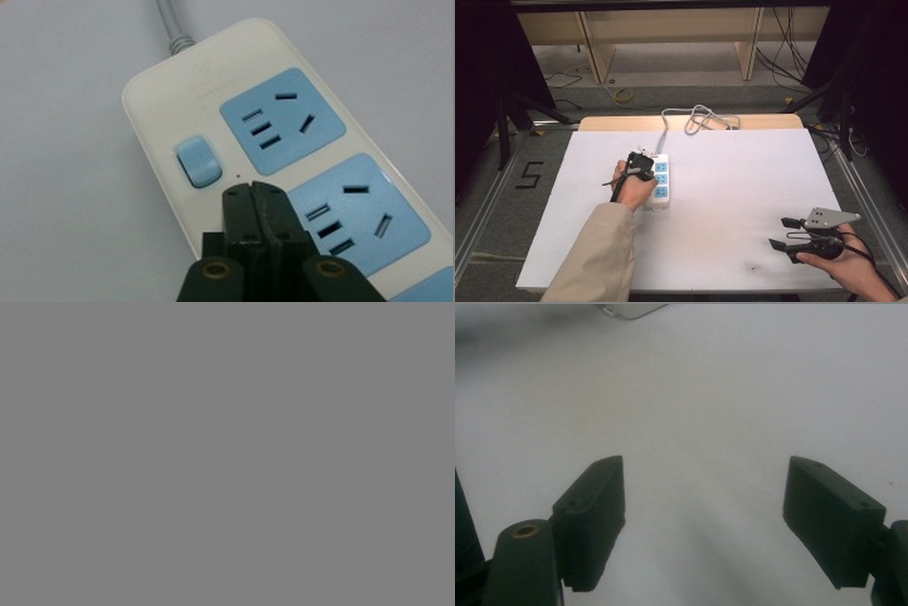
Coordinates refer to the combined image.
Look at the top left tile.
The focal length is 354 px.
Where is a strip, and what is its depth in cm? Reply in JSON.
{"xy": [187, 98], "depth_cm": 13.5}
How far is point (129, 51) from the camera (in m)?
0.19
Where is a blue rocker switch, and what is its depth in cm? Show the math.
Location: (197, 161)
Endpoints: (183, 170), (214, 154)
Apparent span = sqrt((214 - 183)**2 + (170 - 154)**2) = 35 px
Real span ~ 1.2 cm
Distance from the camera = focal length * real span / apparent span = 354 * 1.2 / 35 = 12.1 cm
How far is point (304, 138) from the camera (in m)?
0.12
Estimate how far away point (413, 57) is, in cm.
16.4
